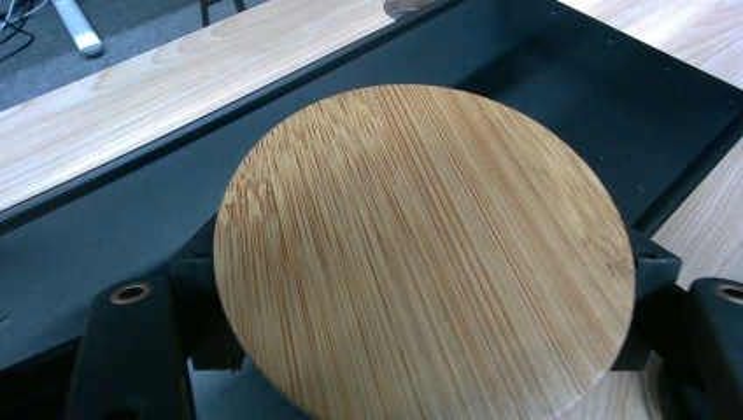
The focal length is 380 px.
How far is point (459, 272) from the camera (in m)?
0.067
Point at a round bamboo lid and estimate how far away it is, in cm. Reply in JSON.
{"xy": [424, 266], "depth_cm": 6.7}
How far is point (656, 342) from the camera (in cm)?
7.4
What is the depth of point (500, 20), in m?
0.269
